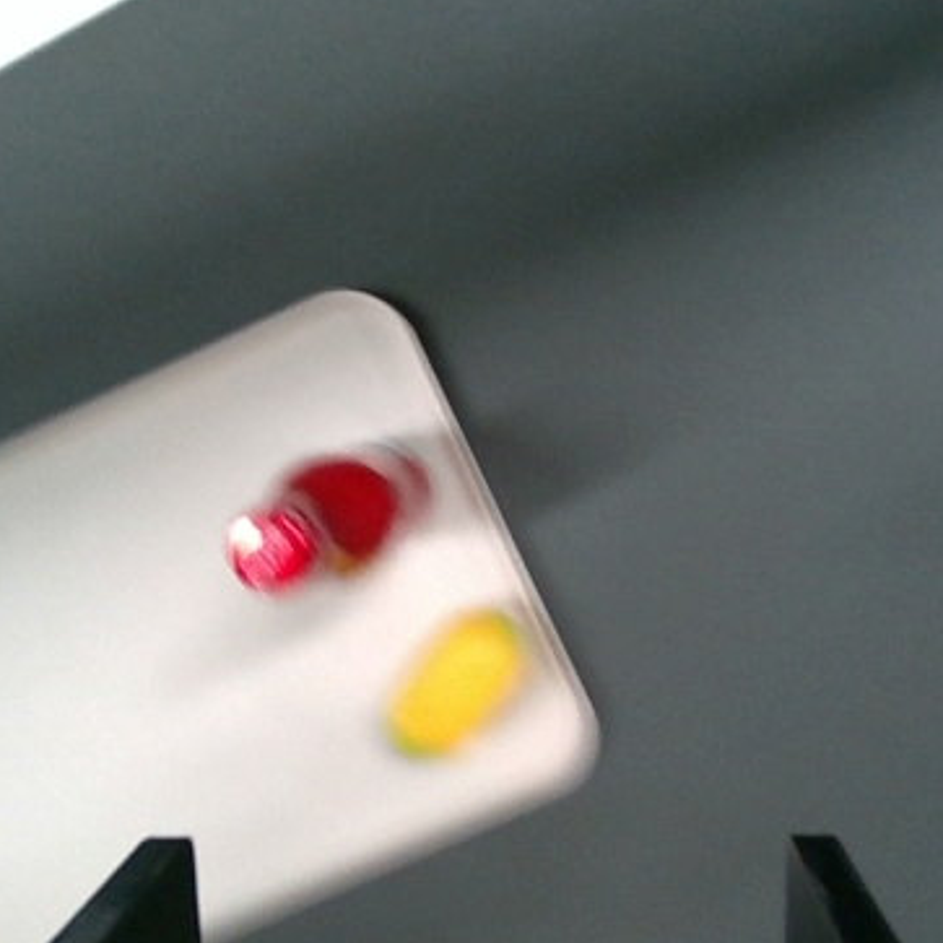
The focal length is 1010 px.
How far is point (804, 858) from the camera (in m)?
0.128
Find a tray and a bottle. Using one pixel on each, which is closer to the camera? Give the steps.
Tray: at (42, 666), depth ≈ 52.1 cm
Bottle: at (318, 526), depth ≈ 44.8 cm
Compare the depths: 44.8 < 52.1
Closer: bottle
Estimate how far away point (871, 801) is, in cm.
53.1
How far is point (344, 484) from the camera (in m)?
0.465
